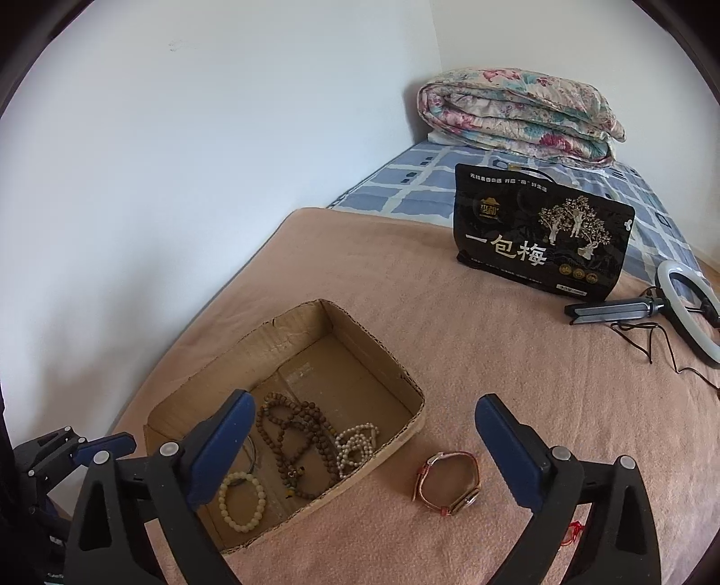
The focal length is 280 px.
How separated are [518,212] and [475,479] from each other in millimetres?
293

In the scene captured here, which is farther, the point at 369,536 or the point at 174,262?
the point at 174,262

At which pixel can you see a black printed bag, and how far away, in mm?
(541, 232), 277 mm

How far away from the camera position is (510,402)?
23.8 centimetres

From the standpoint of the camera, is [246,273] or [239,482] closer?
[239,482]

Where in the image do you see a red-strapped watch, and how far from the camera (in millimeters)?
(448, 482), 202 millimeters

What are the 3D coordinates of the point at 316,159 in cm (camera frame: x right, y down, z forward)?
(-10.5, -34.6, 55.1)

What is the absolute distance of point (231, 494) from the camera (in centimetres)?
21.1

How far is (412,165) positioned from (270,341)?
694 mm

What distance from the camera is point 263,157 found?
1.437 ft

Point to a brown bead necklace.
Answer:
[296,426]

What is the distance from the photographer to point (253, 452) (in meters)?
0.240

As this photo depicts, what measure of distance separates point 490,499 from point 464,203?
33.1cm

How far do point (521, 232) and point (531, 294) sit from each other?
8.6 centimetres

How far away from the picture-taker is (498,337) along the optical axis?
0.291 metres

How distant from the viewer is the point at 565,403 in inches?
8.64

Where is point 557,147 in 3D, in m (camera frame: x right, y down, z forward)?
(0.646, -0.546, 0.625)

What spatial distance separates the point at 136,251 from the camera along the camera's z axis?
298 millimetres

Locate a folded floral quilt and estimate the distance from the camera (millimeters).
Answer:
(518, 117), 632 millimeters

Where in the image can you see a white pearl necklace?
(356, 445)

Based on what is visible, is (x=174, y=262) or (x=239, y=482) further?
(x=174, y=262)

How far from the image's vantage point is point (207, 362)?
337 millimetres

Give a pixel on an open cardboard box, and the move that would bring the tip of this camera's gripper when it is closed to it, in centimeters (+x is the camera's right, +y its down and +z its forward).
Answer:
[372,360], offset (0.8, 1.0, 13.9)
